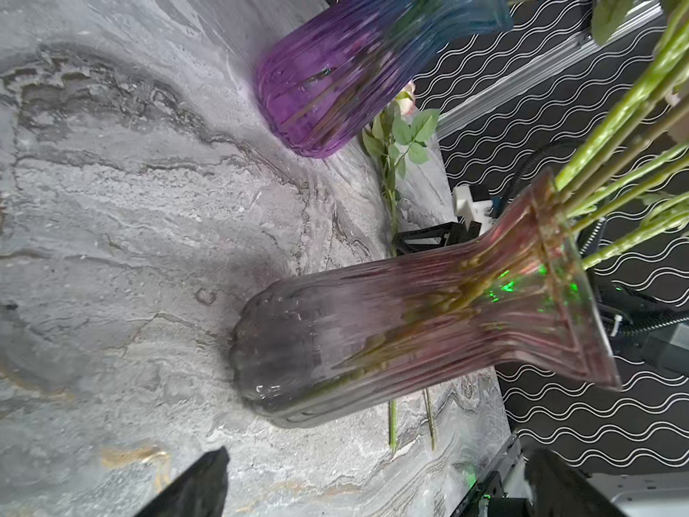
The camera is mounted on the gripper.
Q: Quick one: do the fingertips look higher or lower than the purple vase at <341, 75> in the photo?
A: Lower
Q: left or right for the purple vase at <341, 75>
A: Left
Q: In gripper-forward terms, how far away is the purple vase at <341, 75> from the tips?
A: About 27.8cm
